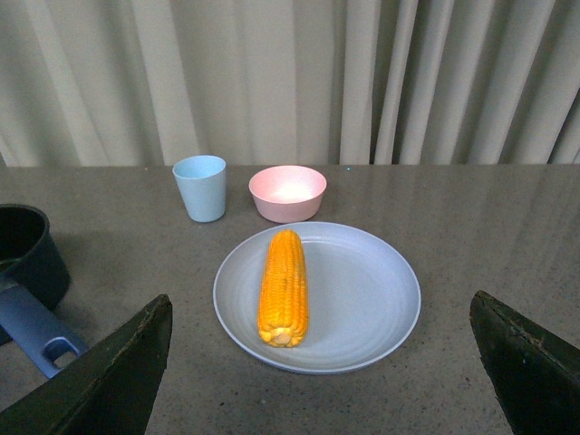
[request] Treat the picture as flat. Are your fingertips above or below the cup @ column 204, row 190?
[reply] Below
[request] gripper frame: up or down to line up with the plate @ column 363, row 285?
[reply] Down
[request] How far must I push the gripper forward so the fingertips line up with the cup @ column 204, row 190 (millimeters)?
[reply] About 382 millimeters
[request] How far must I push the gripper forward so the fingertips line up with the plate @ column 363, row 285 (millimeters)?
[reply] About 252 millimeters
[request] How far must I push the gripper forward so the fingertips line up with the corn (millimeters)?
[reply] About 179 millimeters
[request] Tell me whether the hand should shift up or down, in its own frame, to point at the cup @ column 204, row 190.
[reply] Down
